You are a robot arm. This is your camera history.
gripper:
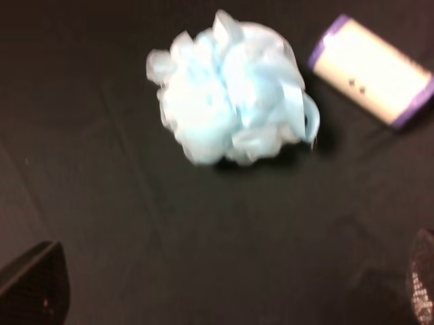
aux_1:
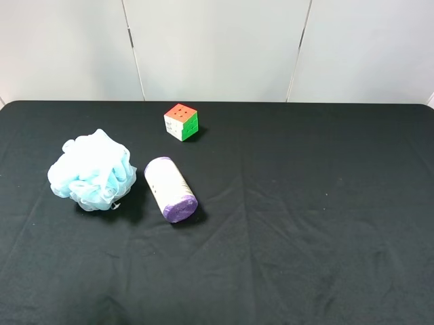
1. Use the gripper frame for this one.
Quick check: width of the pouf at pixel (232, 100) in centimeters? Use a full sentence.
To fit around the pouf at pixel (232, 100), the fingers should spread 13.8 centimeters.
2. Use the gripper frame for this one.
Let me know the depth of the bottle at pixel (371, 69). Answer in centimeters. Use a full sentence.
Seen from the camera, the bottle at pixel (371, 69) lies at a depth of 40.1 centimeters.
